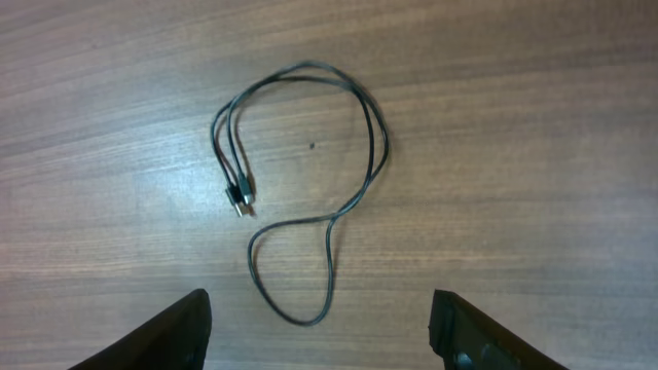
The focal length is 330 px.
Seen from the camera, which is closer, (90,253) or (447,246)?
(447,246)

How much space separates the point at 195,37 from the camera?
32.3cm

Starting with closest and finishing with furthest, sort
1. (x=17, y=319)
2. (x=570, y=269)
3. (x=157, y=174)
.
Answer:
(x=570, y=269) → (x=157, y=174) → (x=17, y=319)

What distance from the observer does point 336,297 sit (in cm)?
28.4

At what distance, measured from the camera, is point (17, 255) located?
35.8 centimetres

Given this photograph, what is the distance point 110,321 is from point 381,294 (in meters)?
0.27

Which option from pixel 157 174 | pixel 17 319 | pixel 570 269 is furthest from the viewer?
pixel 17 319

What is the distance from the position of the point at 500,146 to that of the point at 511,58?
0.07m

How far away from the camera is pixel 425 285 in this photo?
0.27m

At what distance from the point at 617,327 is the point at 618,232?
0.07 metres

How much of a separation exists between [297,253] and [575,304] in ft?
0.72

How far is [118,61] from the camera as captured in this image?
34.1 cm

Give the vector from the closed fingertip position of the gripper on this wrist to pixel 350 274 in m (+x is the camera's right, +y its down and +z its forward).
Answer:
(0.021, 0.042, 0.188)

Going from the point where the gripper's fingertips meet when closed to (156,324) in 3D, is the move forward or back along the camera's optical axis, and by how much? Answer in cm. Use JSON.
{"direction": "back", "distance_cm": 2.5}

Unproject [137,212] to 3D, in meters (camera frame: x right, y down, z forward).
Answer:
(-0.187, 0.028, 0.329)

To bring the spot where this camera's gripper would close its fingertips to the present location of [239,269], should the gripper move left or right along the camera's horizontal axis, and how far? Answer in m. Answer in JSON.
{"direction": "left", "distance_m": 0.079}

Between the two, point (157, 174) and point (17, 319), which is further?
point (17, 319)

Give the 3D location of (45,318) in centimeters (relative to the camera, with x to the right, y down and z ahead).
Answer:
(-29.5, 14.1, 34.8)

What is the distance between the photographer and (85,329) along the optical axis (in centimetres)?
33.7

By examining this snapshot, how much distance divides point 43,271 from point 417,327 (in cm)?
38.3

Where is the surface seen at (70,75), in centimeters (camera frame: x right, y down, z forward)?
(-27.3, -11.7, 35.3)

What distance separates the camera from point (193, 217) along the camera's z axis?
316mm

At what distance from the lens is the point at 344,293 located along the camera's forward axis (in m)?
0.28

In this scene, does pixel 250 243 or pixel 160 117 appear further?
pixel 160 117

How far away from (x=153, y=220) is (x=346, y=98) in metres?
0.22

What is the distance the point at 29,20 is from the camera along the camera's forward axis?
368 millimetres

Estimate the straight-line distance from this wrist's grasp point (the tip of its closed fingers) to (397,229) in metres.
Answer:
0.19
